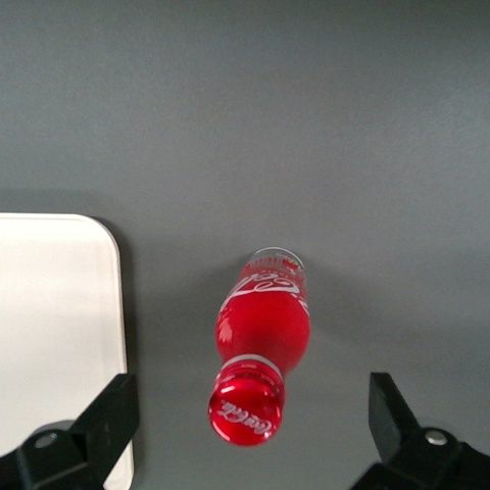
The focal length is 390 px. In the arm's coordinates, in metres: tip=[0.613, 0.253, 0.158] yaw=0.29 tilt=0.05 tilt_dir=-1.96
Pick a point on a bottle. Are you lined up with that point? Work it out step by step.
Bottle: at (260, 338)
Spot straight below the gripper: (249, 380)
Error right in the picture ~ 0.003 m
Error up in the picture ~ 0.005 m
Picture right, in the arm's axes = (cos(yaw), sin(yaw)) = (cos(0.29), sin(0.29)) = (0.958, 0.286)
Picture up, in the arm's axes = (-sin(yaw), cos(yaw)) = (-0.286, 0.958)
Move = error right * picture right + error up * picture up = 0.003 * (0.958, 0.286) + 0.005 * (-0.286, 0.958) = (0.001, 0.006) m
New position = tip + move = (0.613, 0.253) + (0.001, 0.006) = (0.614, 0.259) m
Length of the move = sqrt(0.001**2 + 0.006**2) = 0.006 m
Lined up (within 0.02 m)? 0.006 < 0.02, so yes
